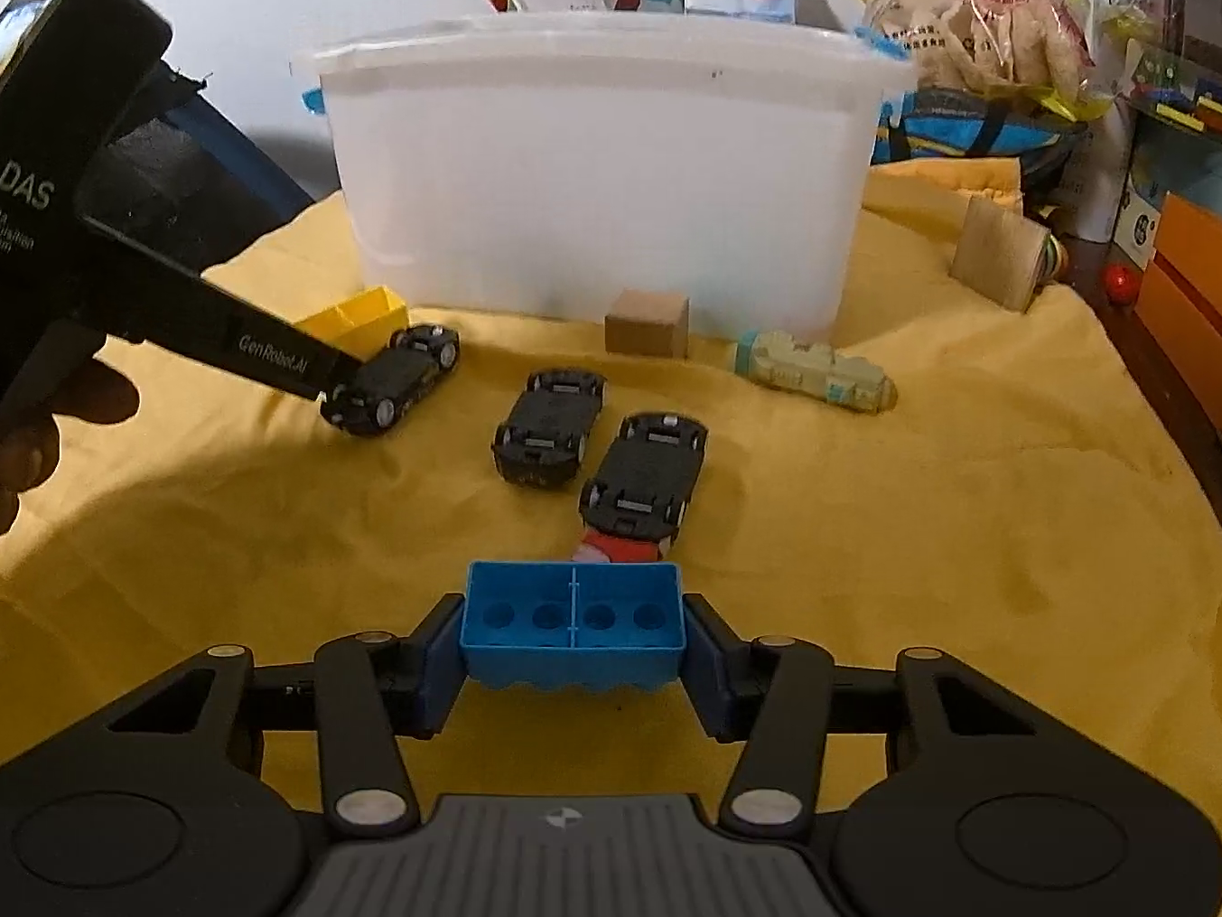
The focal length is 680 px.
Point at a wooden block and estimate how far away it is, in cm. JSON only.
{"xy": [644, 324], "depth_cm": 26.7}
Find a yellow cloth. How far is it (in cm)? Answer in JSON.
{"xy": [1021, 520], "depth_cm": 19.7}
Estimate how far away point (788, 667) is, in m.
0.087
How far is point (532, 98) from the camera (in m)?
0.245
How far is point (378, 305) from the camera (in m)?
0.281
